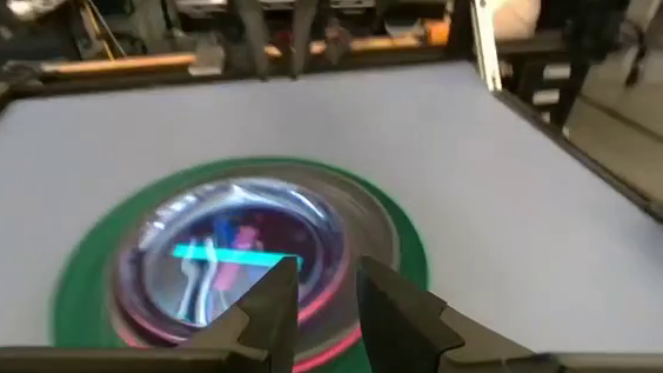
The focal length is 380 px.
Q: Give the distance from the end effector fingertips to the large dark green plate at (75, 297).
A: About 21 cm from the large dark green plate at (75, 297).
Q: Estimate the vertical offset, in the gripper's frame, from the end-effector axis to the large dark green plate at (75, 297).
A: The up/down move of the end effector in its own frame that lines it up with the large dark green plate at (75, 297) is 9 cm down.
